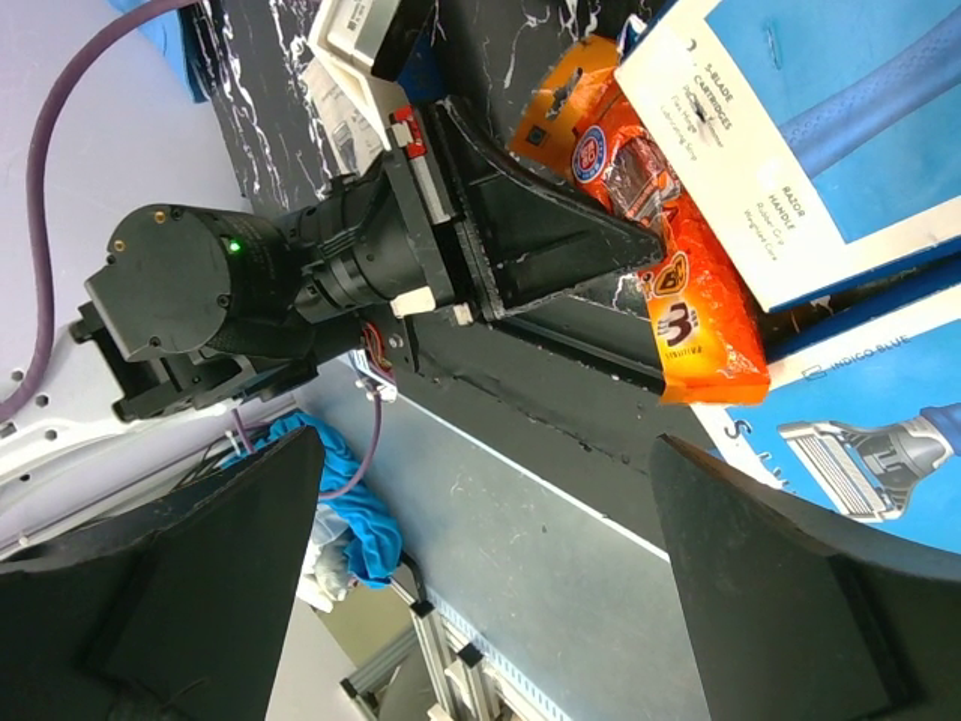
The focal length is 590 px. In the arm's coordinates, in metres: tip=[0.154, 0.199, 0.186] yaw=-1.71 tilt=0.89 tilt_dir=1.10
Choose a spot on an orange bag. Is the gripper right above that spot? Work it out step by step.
Orange bag: at (695, 293)
Where the gripper would land: (760, 276)
Error right in the image ≈ -0.022 m
Error up in the image ≈ -0.012 m
Image right, in the arm's axes = (cos(yaw), sin(yaw)) = (cos(-1.71), sin(-1.71)) = (-0.139, -0.990)
Image up, in the arm's axes = (-sin(yaw), cos(yaw)) = (0.990, -0.139)
Move = error right × image right + error up × image up = -0.022 × (-0.139, -0.990) + (-0.012) × (0.990, -0.139) = (-0.009, 0.023) m
Goal = tip + move = (0.154, 0.199) + (-0.009, 0.023) = (0.145, 0.222) m
Distance to move = √((-0.009)² + 0.023²) = 0.025 m
Lined up (within 0.02 m)? 0.025 ≥ 0.02, so no
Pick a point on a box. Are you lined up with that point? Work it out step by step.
Box: at (805, 119)
Where the gripper would land: (760, 276)
Error right in the image ≈ 0.002 m
Error up in the image ≈ 0.058 m
Image right, in the arm's axes = (cos(yaw), sin(yaw)) = (cos(-1.71), sin(-1.71)) = (-0.139, -0.990)
Image up, in the arm's axes = (-sin(yaw), cos(yaw)) = (0.990, -0.139)
Move = error right × image right + error up × image up = 0.002 × (-0.139, -0.990) + 0.058 × (0.990, -0.139) = (0.057, -0.010) m
Goal = tip + move = (0.154, 0.199) + (0.057, -0.010) = (0.211, 0.189) m
Distance to move = √(0.057² + (-0.010)²) = 0.058 m
Lined up (within 0.02 m)? 0.058 ≥ 0.02, so no
